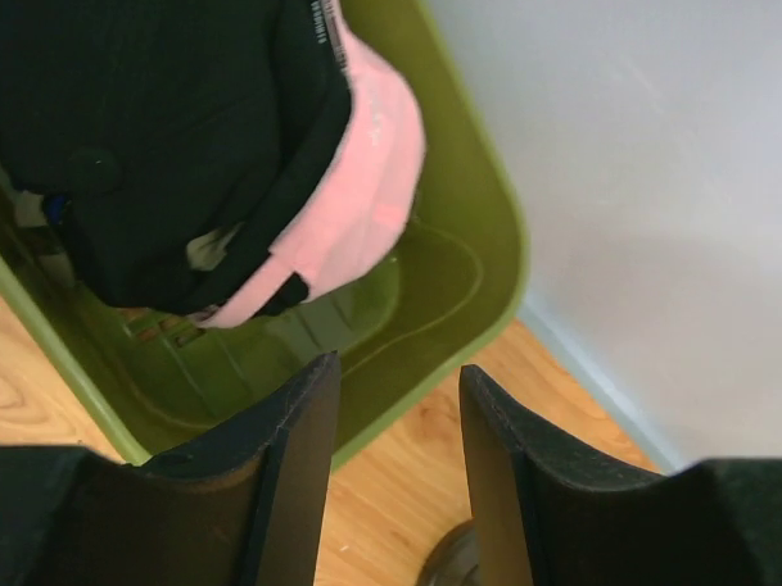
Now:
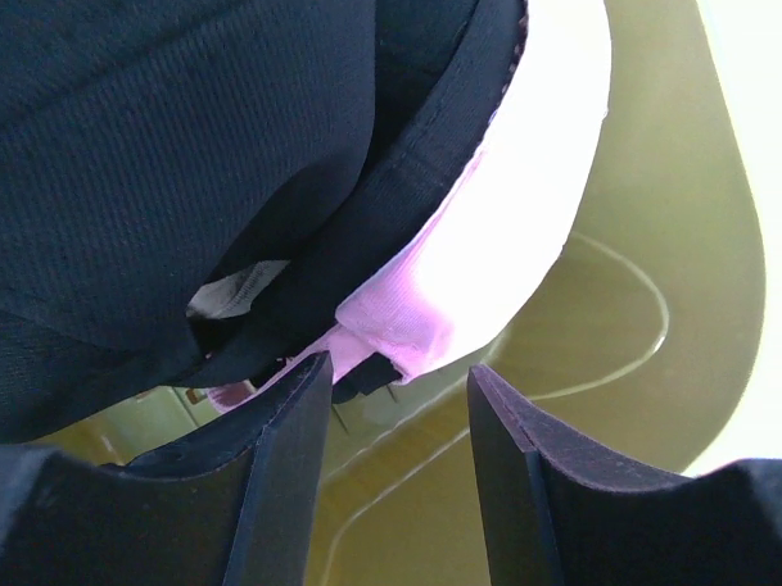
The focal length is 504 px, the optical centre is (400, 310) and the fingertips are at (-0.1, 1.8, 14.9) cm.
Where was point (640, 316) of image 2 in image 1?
[468, 272]
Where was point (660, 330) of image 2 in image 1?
[478, 278]
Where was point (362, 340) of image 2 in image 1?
[285, 263]
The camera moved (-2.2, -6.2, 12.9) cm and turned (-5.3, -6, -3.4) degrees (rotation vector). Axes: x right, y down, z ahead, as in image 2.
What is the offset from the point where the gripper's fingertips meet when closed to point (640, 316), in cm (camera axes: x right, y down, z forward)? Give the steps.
Match in image 1: (468, 272)
Lens distortion: small
With the camera's turn undone = (468, 272) rotated by (5.3, 6, 3.4) degrees = (527, 229)
Parallax in x = 527 - 640 = -113 px
Pixels from centre = 527 - 400 = 127 px
Depth = (focal length × move right - pixels from centre × move ahead) / parallax = (504 × (-2.2) - 127 × 12.9) / (-113) = (-1108.8 - 1638.3) / (-113) = -2747.1 / (-113) = 24.3 cm
Right of the camera ≈ 11.7 cm
Down from the camera ≈ 0.2 cm
From the fingertips = (right, down, depth) - fingertips = (11.7, 0.2, 24.3) - (-0.1, 1.8, 14.9) = (11.8, -1.6, 9.4) cm
Between the fingers? no
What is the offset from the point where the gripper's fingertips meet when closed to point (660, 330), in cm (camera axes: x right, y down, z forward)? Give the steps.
Match in image 1: (478, 278)
Lens distortion: small
With the camera's turn undone = (478, 278) rotated by (5.3, 6, 3.4) degrees = (537, 236)
Parallax in x = 537 - 660 = -123 px
Pixels from centre = 537 - 400 = 137 px
Depth = (focal length × move right - pixels from centre × move ahead) / parallax = (504 × (-2.2) - 137 × 12.9) / (-123) = (-1108.8 - 1767.3) / (-123) = -2876.1 / (-123) = 23.4 cm
Right of the camera = (x - centre x) × depth / focal length = (660 - 400) × 23.4 / 504 = 12.1 cm
Down from the camera = (y - centre y) × depth / focal length = (330 - 310) × 23.4 / 504 = 0.9 cm
From the fingertips = (right, down, depth) - fingertips = (12.1, 0.9, 23.4) - (-0.1, 1.8, 14.9) = (12.2, -0.9, 8.5) cm
Between the fingers? no
